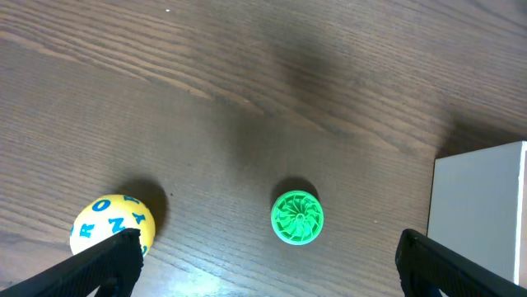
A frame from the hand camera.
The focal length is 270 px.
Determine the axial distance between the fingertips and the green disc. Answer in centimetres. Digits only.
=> 13.3
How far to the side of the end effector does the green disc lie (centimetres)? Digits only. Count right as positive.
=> 3.2
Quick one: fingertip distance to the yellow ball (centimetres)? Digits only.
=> 17.5
